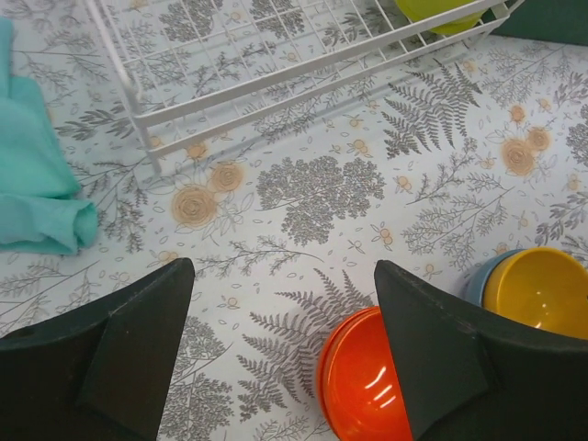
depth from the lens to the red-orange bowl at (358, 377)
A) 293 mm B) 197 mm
A

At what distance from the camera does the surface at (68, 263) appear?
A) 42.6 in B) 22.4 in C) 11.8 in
C

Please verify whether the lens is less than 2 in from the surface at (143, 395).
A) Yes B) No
B

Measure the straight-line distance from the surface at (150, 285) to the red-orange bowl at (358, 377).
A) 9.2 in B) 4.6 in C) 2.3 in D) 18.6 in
A

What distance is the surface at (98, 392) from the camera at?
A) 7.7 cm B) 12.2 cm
A

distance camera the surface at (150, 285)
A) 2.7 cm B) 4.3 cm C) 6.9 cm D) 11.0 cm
D

